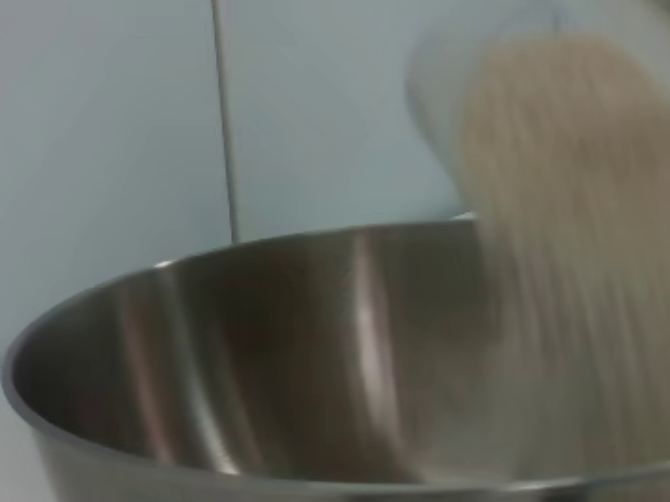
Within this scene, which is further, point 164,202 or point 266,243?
point 164,202

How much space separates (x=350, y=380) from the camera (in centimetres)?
39.0

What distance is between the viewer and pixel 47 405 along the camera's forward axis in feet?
0.96

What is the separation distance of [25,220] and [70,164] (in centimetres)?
4.0

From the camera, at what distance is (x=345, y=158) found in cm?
76.6

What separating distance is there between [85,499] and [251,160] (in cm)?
47.3

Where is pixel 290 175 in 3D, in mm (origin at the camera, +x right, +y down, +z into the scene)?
(-28, -48, 728)

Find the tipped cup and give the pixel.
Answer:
[584, 59]

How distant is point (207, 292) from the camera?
14.65 inches

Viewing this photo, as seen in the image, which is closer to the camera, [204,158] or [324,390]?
[324,390]

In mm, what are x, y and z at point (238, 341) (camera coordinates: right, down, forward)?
(-32, 30, 375)

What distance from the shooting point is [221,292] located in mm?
375

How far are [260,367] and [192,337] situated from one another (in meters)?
0.03

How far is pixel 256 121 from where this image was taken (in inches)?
27.50

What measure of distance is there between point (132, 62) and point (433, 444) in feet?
1.06

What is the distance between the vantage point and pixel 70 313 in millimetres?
321

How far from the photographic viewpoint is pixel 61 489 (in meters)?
0.25

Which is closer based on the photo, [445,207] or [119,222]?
[119,222]
